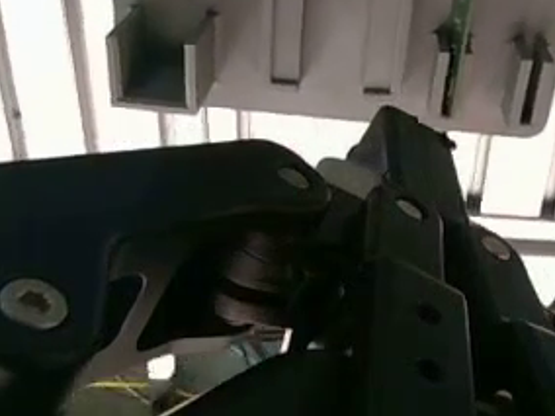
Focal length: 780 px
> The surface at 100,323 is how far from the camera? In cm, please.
approximately 8 cm
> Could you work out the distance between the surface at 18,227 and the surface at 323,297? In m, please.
approximately 0.05 m
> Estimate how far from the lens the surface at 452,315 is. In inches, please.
approximately 4 in
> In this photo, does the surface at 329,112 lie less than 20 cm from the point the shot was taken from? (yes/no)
no
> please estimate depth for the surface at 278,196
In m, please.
approximately 0.11 m
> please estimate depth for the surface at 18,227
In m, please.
approximately 0.09 m
